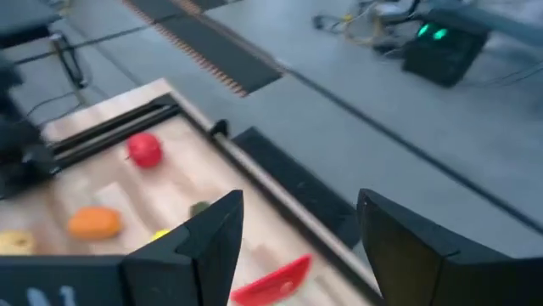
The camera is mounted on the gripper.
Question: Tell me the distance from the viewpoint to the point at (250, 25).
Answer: 307.6 cm.

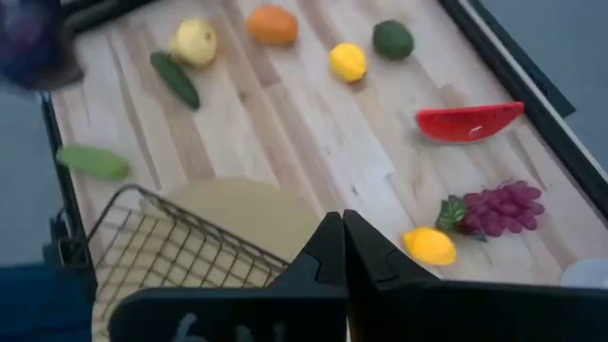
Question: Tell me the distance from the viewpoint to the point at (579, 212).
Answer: 44.1 cm.

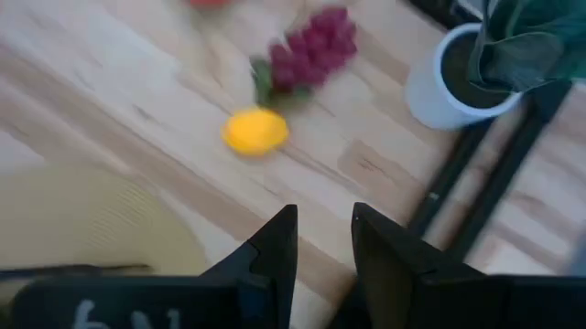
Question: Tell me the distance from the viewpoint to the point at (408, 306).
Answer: 6.2 cm.

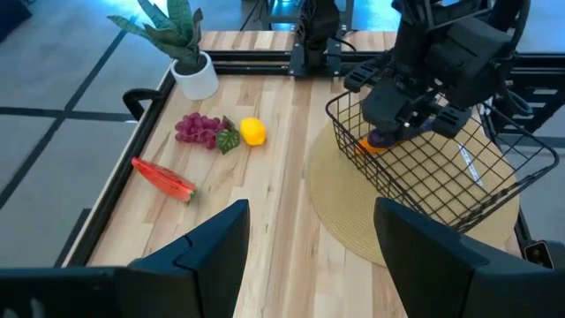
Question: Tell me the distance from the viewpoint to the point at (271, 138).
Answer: 62.5 cm.

